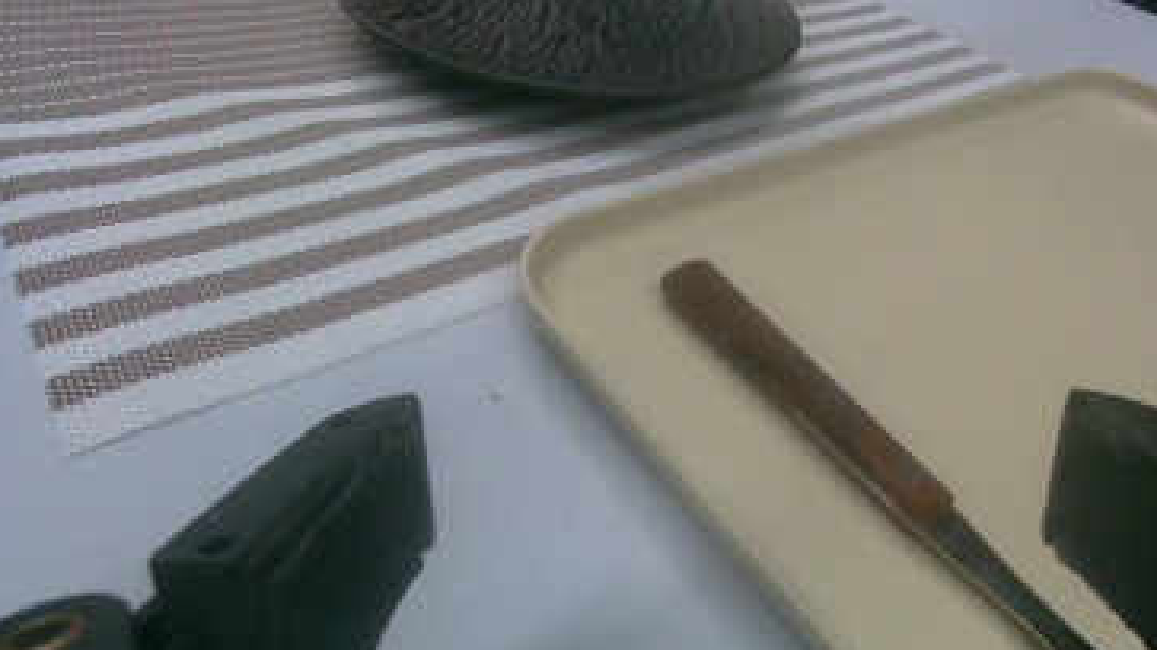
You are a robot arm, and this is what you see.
I need the actual distance from the striped placemat at (272, 195) to the brown wooden handle at (705, 297), not the on-screen one. [centimetres]
=> 14.4cm.
how big is the brown wooden handle lengthwise
[centimetres]
=> 9.7cm.
Please report the distance between the lens and the brown wooden handle. [centimetres]
=> 19.6cm.
How much jaw opening does the brown wooden handle require, in centimetres?
=> 1.3cm.
